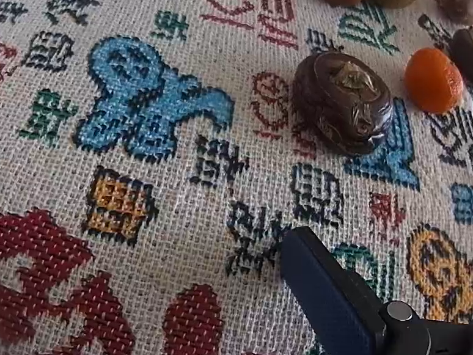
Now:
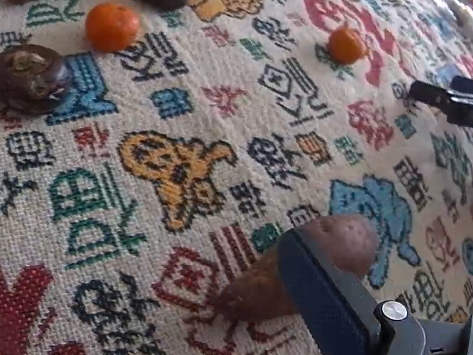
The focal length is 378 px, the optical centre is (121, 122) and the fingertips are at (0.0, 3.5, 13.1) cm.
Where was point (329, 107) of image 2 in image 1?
out of view
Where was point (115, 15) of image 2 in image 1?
[447, 70]
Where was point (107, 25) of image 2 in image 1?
[438, 77]
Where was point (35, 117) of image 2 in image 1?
[335, 155]
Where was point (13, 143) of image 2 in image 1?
[300, 176]
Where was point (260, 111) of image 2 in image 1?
out of view
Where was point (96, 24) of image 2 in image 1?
[426, 70]
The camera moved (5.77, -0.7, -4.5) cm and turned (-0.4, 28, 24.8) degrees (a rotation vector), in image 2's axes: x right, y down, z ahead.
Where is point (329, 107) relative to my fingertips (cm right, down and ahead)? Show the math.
Match in image 1: out of view, so can't triangulate
Depth ≈ 23.9 cm
Right of the camera ≈ 14.7 cm
Down from the camera ≈ -1.1 cm
From the fingertips = (right, down, depth) − fingertips = (14.7, -1.1, 23.9) − (0.0, 3.5, 13.1) = (14.7, -4.6, 10.8) cm
Between the fingers? no
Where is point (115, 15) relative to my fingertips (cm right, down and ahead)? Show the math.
Match in image 1: (447, 70)
Lens distortion: too large to triangulate
Depth ≈ 22.2 cm
Right of the camera = (x − centre x) × depth / focal length = (115 − 121) × 22.2 / 378 = -0.4 cm
Down from the camera = (y − centre y) × depth / focal length = (15 − 122) × 22.2 / 378 = -6.3 cm
From the fingertips = (right, down, depth) − fingertips = (-0.4, -6.3, 22.2) − (0.0, 3.5, 13.1) = (-0.4, -9.8, 9.1) cm
Between the fingers? no
